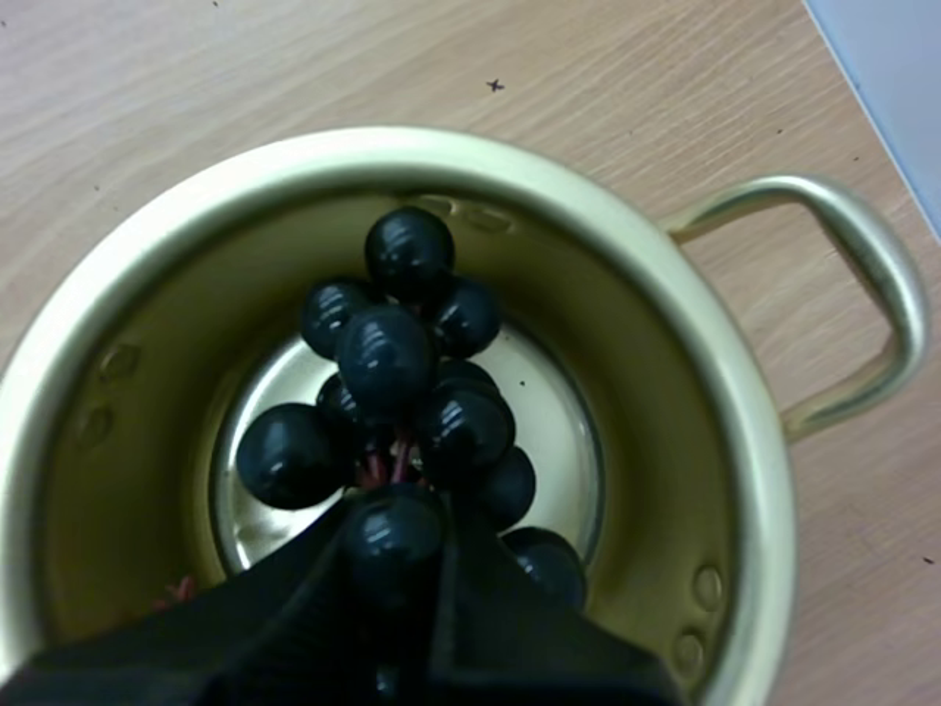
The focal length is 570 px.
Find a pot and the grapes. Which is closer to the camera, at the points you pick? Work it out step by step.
Pot: at (88, 484), depth ≈ 12.7 cm
Grapes: at (403, 397), depth ≈ 10.5 cm
Comparison: 10.5 < 12.7
Closer: grapes
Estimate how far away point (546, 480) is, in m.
0.175
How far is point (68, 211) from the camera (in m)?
0.180
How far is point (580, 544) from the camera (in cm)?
17.2
